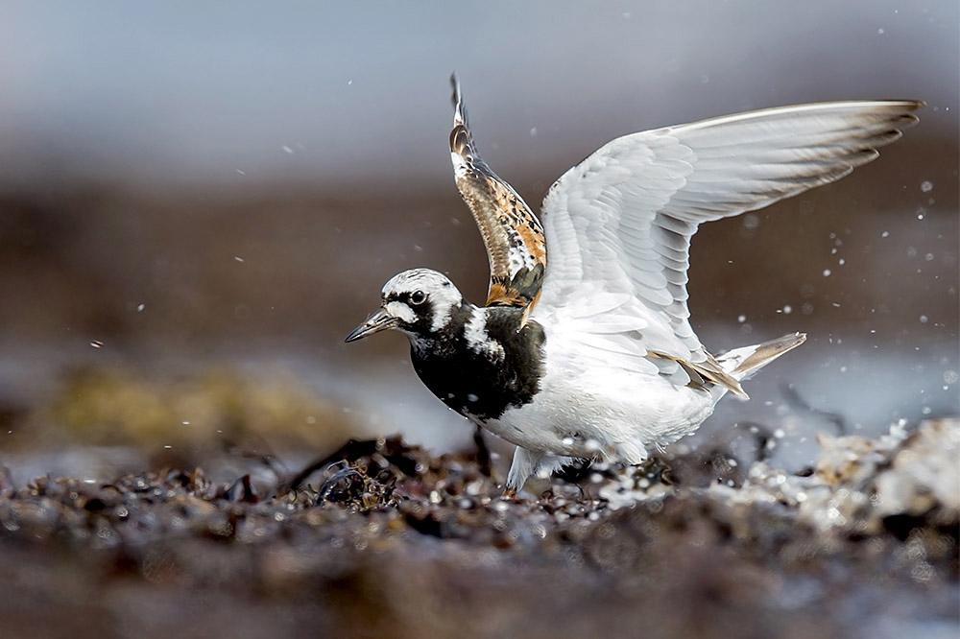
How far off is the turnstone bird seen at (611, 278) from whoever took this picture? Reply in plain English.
Around 63.5 centimeters.
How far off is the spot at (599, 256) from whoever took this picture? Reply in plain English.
Around 62.8 centimeters.
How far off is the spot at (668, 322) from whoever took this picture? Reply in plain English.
Around 64.5 centimeters.
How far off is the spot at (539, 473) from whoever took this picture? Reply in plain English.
Around 67.1 centimeters.
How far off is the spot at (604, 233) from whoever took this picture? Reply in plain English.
Around 61.9 centimeters.
